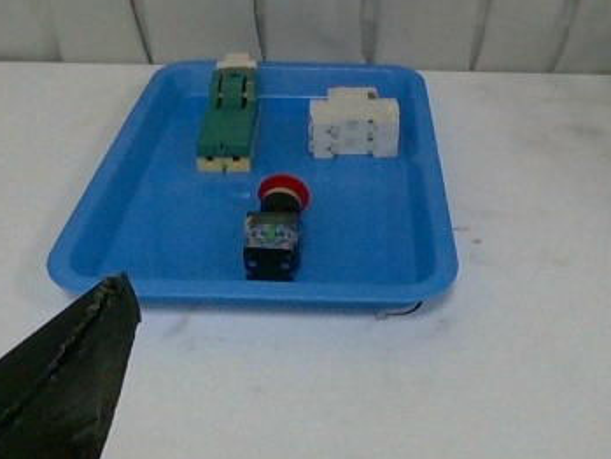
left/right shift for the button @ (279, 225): Left 5 centimeters.
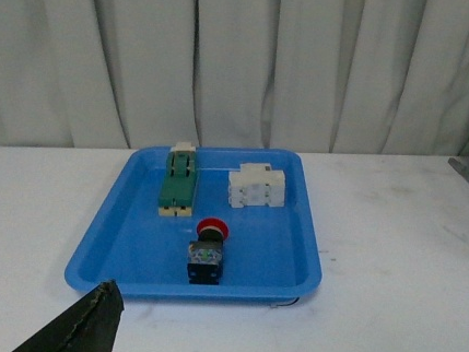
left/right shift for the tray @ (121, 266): Left 16 centimeters.
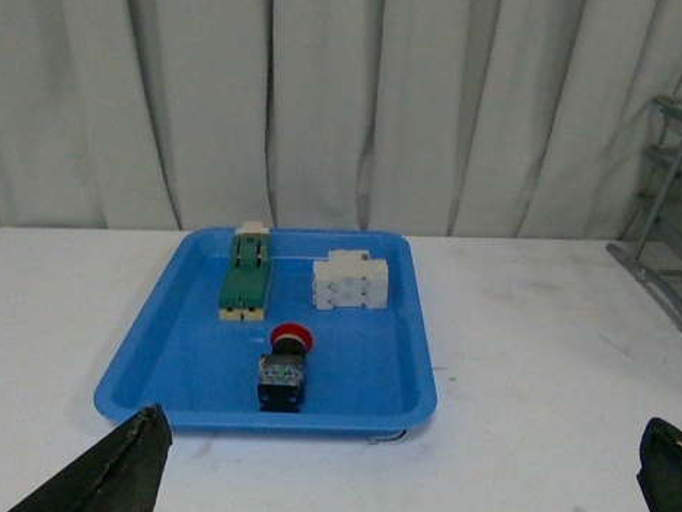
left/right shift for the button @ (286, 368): Left 5 centimeters.
